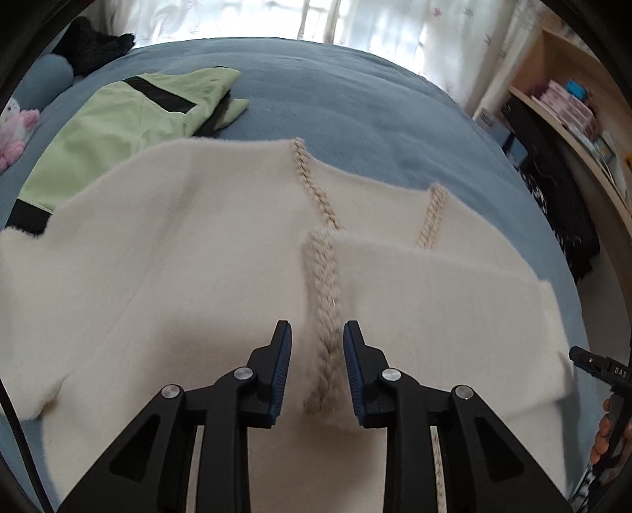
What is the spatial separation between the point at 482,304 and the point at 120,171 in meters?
0.361

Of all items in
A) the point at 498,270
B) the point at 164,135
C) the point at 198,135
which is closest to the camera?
the point at 164,135

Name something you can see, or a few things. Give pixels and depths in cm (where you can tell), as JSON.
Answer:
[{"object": "pink plush toy", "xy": [15, 130]}, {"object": "blue bedspread", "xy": [355, 103], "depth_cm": 37.4}, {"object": "large cream fleece garment", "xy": [166, 252], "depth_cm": 15.0}]

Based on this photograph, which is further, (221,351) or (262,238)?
(262,238)

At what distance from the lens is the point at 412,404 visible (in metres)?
0.061

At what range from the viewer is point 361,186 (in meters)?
0.247

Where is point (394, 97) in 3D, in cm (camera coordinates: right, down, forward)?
(19.1, -40.4, 45.0)

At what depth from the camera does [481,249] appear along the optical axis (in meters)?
0.250

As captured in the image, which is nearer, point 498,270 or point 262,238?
point 262,238

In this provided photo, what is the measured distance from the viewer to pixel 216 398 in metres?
0.064

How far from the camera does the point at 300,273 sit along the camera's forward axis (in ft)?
0.571

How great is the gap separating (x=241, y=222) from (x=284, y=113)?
220 millimetres

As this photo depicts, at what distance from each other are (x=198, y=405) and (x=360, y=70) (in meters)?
0.800

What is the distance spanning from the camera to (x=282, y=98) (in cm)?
32.5

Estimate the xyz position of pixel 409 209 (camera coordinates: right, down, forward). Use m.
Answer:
(0.106, -0.064, 0.249)

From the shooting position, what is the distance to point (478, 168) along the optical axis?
1.282 ft

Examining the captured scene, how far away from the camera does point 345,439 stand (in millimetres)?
119

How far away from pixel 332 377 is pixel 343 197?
16.7 centimetres
